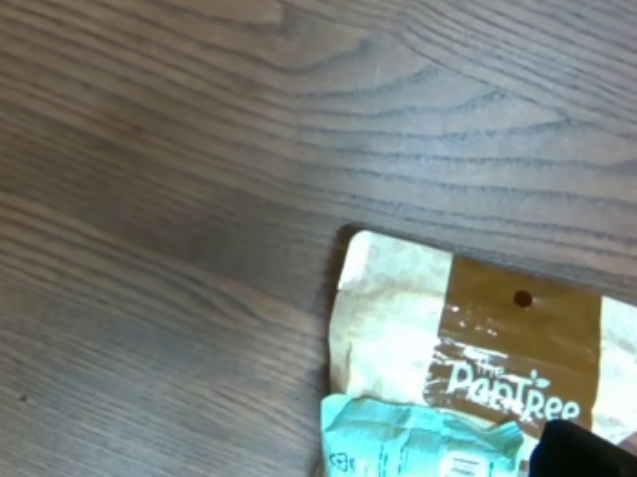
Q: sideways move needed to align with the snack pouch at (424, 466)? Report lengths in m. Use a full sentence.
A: Relative to the jaws, the side-to-side position of the snack pouch at (424, 466) is 0.075 m right.
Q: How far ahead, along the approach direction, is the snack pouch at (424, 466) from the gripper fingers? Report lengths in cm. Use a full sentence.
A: Depth-wise, along the approach, the snack pouch at (424, 466) lies in front of the fingers by 10.0 cm.
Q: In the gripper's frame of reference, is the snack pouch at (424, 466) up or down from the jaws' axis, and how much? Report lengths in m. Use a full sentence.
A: In the end effector's frame, the vertical correction needed to align with the snack pouch at (424, 466) is 0.113 m down.
